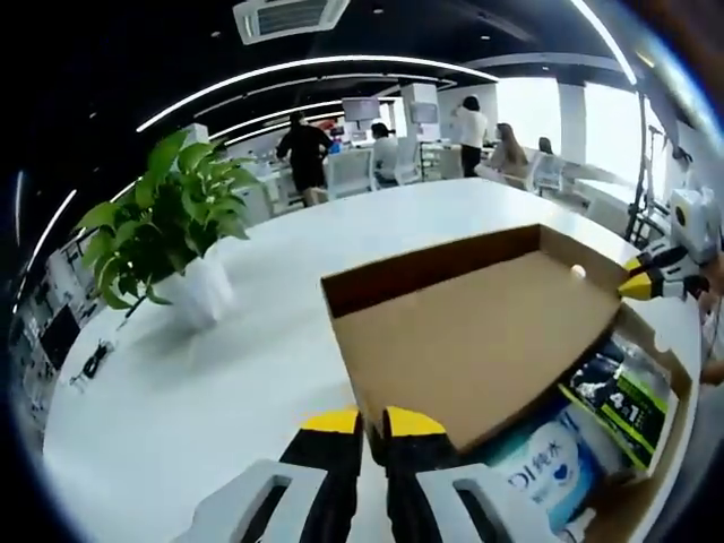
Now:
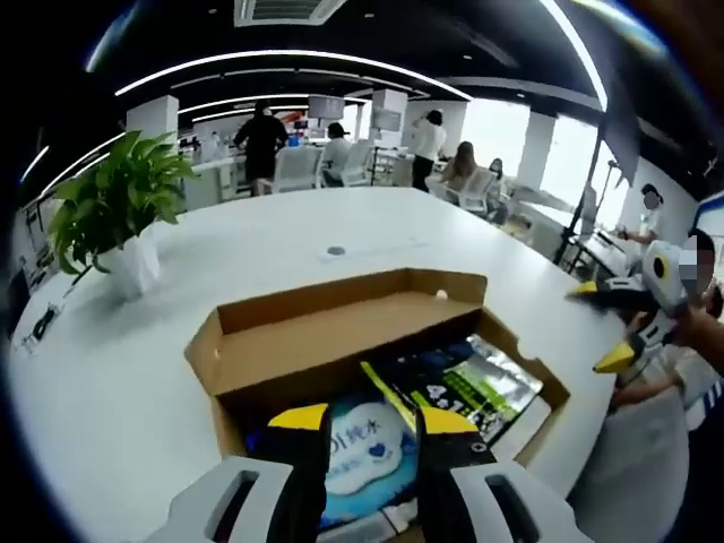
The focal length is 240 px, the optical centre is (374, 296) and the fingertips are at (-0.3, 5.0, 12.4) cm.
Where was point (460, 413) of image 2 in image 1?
[639, 417]
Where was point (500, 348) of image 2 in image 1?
[637, 344]
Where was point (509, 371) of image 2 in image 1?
[650, 367]
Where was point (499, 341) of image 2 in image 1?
[638, 337]
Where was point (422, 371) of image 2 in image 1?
[601, 381]
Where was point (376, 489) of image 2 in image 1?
[560, 510]
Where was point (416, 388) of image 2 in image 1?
[604, 400]
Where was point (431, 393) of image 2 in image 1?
[615, 402]
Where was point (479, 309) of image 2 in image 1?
[621, 304]
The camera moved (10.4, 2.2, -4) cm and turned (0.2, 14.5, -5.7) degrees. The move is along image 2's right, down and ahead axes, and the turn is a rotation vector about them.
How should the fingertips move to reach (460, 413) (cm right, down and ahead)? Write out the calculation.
In image 1: (639, 417)
Lens distortion: too large to triangulate
Depth by eye: about 16.3 cm
Right of the camera: about 6.8 cm
Down from the camera: about 9.2 cm
Offset = (right, down, depth) - fingertips = (6.8, 9.2, 16.3) - (-0.3, 5.0, 12.4) = (7.1, 4.2, 3.9) cm
Between the fingers? no
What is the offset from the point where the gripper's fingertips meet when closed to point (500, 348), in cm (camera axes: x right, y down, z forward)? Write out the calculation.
In image 1: (637, 344)
Lens distortion: too large to triangulate
Depth by eye: about 24.8 cm
Right of the camera: about 14.7 cm
Down from the camera: about 6.2 cm
Offset = (right, down, depth) - fingertips = (14.7, 6.2, 24.8) - (-0.3, 5.0, 12.4) = (15.0, 1.2, 12.4) cm
Between the fingers? no
